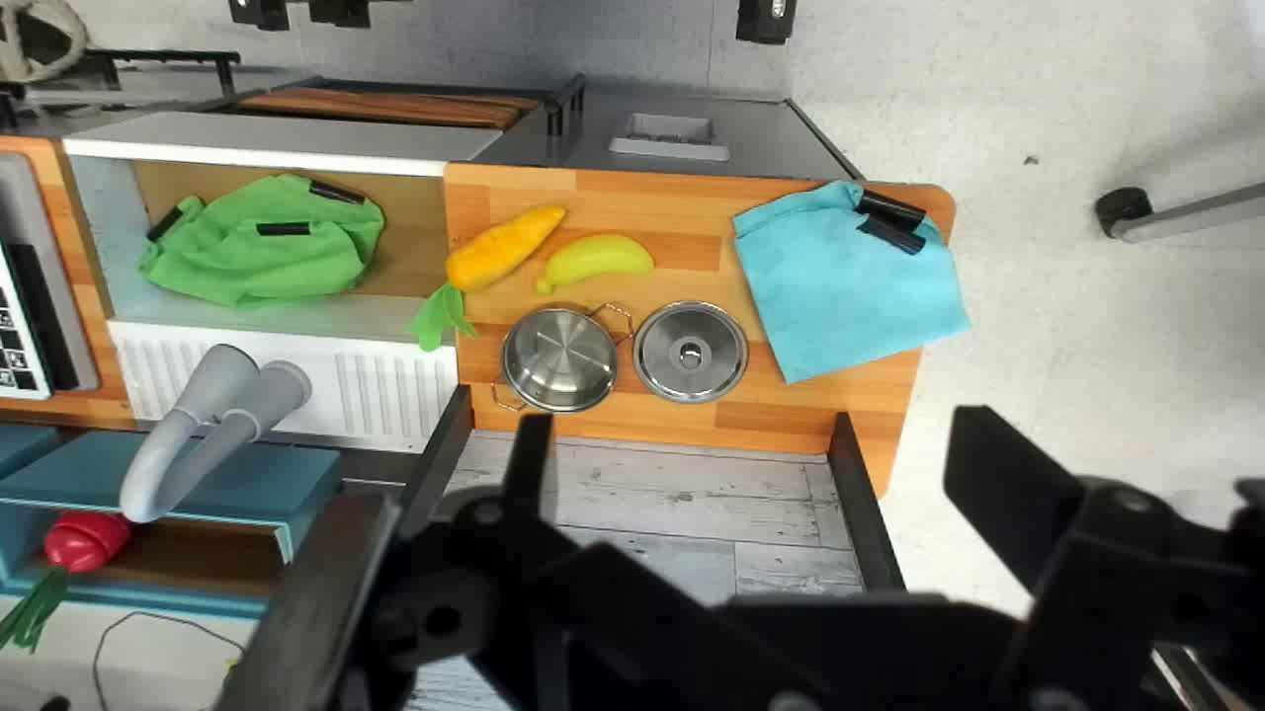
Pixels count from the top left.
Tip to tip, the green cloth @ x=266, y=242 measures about 229 mm.
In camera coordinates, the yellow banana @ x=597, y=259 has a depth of 560 mm.
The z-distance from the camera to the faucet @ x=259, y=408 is 594 mm.
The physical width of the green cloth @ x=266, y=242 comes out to 111 mm.
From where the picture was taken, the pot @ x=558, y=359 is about 622 mm away.
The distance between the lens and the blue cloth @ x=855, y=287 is 557 mm.
